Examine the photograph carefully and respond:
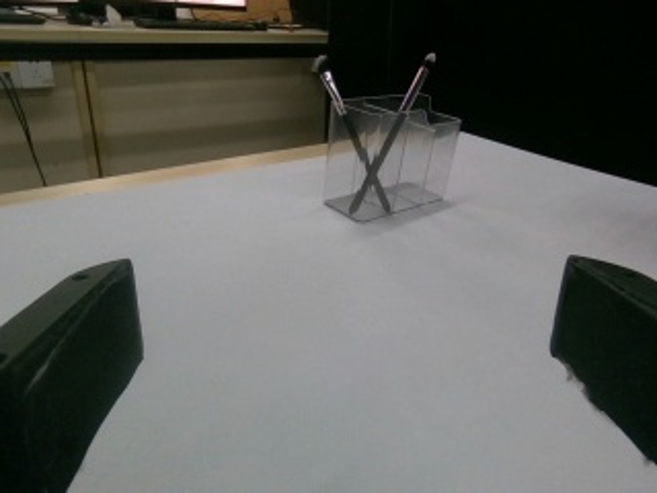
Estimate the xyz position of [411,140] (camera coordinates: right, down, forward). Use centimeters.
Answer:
(7.5, -9.6, 41.1)

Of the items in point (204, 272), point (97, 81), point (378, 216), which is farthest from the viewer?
point (97, 81)

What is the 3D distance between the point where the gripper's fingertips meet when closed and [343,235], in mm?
280

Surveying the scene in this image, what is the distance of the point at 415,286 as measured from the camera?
0.331 metres

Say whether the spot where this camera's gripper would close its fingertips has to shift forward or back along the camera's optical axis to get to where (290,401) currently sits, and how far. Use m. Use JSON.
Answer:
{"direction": "forward", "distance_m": 0.111}

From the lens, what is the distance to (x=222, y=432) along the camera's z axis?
0.204 meters

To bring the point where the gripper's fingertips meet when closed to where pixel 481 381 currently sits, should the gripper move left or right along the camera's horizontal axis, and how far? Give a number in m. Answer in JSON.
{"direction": "right", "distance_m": 0.082}

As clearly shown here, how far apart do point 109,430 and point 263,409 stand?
72mm

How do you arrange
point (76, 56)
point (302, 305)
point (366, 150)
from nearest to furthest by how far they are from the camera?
point (302, 305) < point (366, 150) < point (76, 56)

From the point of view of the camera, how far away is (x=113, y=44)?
3.248ft

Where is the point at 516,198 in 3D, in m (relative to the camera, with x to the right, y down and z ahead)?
(0.210, -0.054, 0.512)

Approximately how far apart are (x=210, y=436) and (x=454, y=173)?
46.4cm

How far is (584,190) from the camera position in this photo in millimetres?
559

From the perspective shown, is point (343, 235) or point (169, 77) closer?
point (343, 235)

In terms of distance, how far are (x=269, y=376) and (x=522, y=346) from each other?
15.8 centimetres

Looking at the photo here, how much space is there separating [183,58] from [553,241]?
3.373 feet

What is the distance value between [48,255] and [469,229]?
359 millimetres

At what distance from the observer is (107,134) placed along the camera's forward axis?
1.395 meters

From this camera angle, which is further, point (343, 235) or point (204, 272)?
point (343, 235)

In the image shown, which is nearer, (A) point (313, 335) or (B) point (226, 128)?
(A) point (313, 335)

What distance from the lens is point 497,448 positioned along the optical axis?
0.699 ft

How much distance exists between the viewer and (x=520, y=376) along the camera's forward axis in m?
0.258

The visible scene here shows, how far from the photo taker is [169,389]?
22.3 cm

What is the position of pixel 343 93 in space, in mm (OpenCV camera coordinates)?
(49, -504, 1472)

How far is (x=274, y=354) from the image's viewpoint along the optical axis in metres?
0.254

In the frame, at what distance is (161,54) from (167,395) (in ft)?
3.506

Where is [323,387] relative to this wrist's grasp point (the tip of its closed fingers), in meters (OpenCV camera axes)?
(-0.006, 0.067, 0.122)
